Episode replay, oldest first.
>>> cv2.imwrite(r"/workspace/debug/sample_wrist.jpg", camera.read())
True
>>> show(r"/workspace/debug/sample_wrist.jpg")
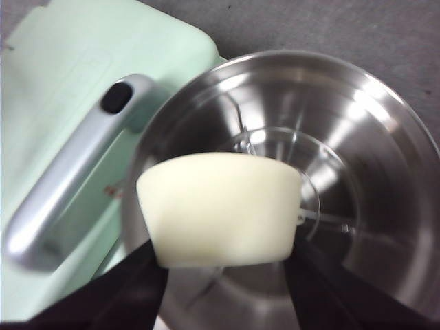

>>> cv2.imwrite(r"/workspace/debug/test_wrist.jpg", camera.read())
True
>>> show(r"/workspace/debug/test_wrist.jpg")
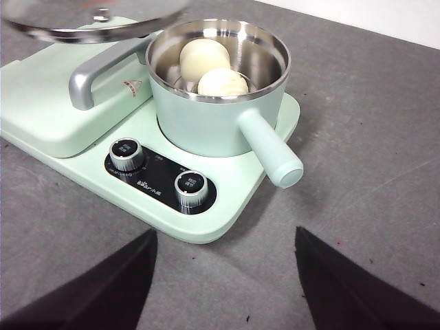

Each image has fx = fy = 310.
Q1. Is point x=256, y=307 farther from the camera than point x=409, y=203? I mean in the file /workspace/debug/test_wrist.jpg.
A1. no

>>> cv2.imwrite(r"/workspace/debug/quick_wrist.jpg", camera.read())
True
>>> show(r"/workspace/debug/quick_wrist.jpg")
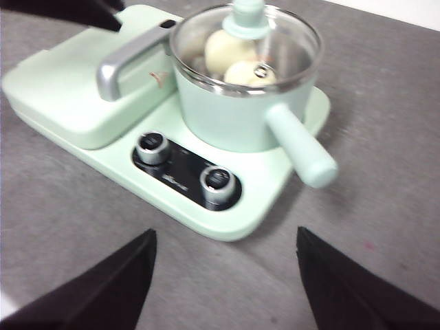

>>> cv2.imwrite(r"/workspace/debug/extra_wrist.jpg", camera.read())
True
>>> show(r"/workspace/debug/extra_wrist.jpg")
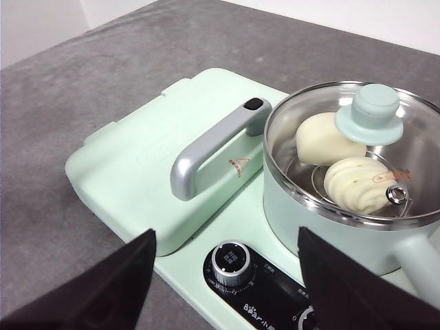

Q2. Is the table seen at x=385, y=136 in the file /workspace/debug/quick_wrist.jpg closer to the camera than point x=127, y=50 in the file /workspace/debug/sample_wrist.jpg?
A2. no

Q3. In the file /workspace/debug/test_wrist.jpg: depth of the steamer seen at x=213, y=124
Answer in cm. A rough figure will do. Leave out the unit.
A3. 31

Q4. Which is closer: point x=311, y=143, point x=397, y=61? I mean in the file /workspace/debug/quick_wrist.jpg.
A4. point x=311, y=143

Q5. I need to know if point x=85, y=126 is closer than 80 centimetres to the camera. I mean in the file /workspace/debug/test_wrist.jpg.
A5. yes

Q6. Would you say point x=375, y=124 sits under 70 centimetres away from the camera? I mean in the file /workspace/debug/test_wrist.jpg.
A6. yes

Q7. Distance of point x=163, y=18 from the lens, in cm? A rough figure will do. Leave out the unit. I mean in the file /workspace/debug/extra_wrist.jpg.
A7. 80

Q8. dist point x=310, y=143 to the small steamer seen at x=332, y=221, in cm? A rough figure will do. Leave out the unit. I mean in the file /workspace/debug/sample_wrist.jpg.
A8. 5

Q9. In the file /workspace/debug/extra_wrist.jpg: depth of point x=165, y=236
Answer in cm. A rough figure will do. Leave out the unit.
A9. 27

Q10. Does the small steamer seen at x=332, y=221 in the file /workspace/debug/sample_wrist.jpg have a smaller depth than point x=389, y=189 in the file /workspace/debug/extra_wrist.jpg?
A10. yes

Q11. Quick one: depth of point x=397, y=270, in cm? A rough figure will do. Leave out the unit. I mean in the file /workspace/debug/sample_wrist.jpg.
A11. 15

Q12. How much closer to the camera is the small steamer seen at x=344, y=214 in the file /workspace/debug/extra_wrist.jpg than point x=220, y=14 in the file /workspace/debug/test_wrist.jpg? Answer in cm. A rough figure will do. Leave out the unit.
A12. 50

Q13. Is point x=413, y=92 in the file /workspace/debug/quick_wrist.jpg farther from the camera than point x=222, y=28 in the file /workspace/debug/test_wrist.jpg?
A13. yes

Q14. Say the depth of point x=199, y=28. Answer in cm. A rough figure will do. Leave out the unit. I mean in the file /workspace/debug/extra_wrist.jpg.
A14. 75

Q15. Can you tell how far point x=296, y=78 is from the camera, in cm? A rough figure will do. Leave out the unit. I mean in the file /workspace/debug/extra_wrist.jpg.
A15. 58

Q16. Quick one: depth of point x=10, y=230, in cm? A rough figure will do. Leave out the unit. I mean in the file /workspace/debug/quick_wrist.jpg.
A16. 35

